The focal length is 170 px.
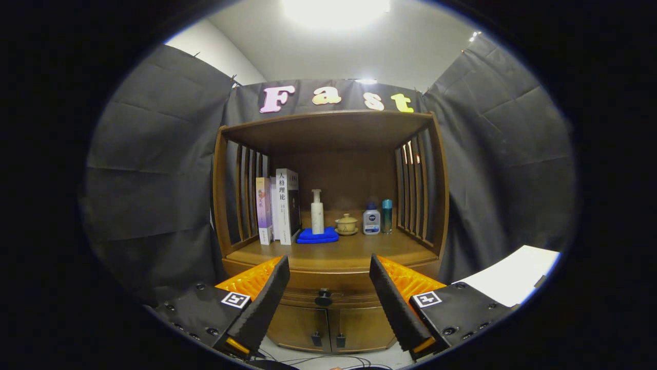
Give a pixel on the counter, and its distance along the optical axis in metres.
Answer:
(354,255), 0.400 metres

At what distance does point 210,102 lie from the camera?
852 mm

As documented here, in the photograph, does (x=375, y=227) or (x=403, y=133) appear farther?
(x=375, y=227)

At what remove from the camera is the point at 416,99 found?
140.2 centimetres

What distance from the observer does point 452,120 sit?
0.987 m

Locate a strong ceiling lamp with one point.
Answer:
[334,10]

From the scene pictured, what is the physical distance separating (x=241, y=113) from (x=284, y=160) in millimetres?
880

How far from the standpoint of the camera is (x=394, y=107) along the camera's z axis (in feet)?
4.406

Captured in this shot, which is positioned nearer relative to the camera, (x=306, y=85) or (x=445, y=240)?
(x=445, y=240)

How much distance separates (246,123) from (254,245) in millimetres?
397

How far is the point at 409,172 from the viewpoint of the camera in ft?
1.682

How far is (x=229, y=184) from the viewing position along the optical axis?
0.896m

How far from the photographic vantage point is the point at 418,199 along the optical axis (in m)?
0.453

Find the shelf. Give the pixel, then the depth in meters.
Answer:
[328,123], 0.380 meters

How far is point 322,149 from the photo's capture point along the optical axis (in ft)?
2.045

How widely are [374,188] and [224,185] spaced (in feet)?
1.772

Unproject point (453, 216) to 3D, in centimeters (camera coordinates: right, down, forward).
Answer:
(81.8, 18.8, 91.5)

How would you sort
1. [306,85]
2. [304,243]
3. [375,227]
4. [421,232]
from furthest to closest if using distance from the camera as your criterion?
[306,85]
[375,227]
[304,243]
[421,232]

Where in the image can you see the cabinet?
[328, 215]

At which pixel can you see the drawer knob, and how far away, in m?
[324, 297], 0.293 m

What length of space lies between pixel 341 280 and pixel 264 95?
5.171ft

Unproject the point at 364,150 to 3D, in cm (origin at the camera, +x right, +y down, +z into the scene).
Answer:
(13.0, -19.3, 65.4)
